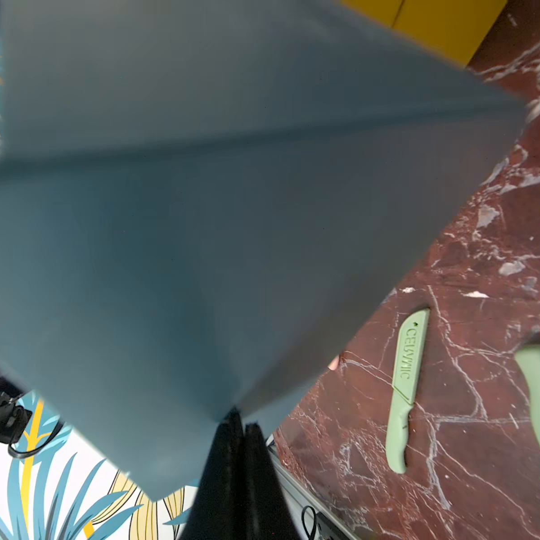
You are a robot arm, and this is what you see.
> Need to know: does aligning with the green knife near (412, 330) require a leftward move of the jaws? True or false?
false
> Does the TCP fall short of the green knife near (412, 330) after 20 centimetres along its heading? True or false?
false
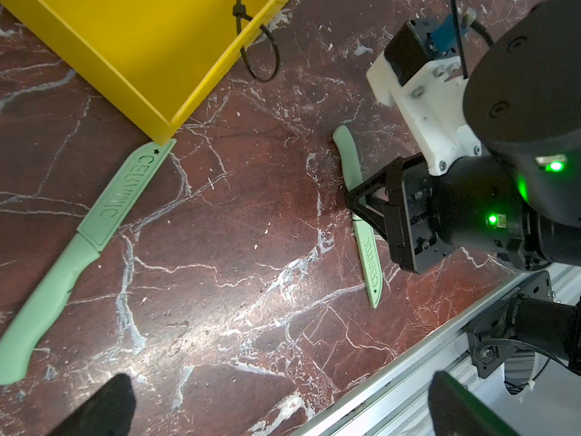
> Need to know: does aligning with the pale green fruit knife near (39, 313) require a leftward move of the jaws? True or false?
true
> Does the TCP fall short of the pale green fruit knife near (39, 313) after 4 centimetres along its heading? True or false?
true
